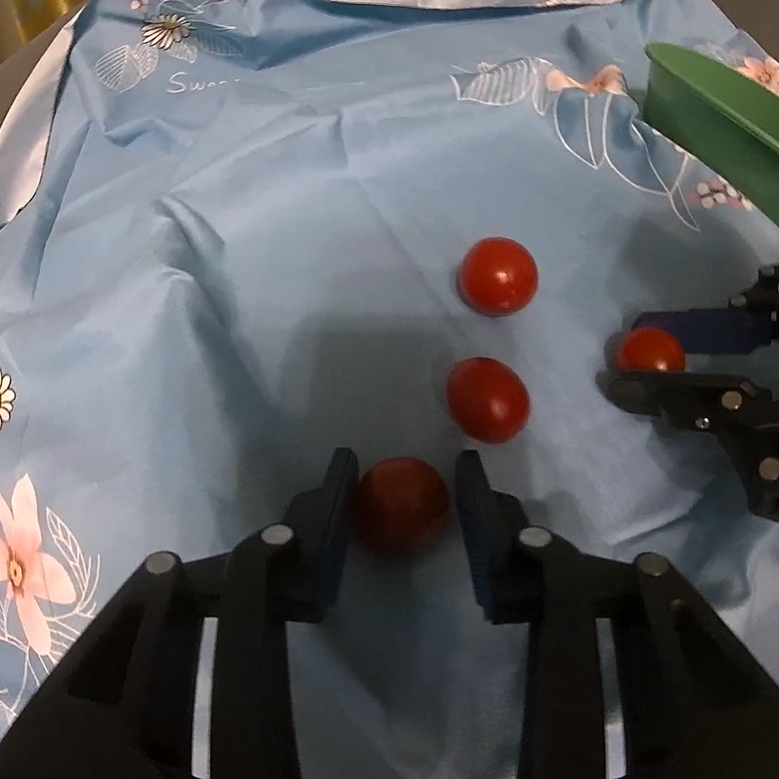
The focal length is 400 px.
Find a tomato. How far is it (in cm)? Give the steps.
Pixel: (487, 398)
Edges: (460, 362), (513, 436)
Span in the image = √((513 - 460)² + (436 - 362)²) = 91 px
True span ≈ 3.0 cm
Depth = focal length × true span / span in the image = 400 × 3.0 / 91 = 13.2 cm
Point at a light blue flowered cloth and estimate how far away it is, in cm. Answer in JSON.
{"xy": [189, 390], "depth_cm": 11.9}
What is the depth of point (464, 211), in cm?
19.2
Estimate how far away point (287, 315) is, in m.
0.163
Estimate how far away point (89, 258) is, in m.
0.159
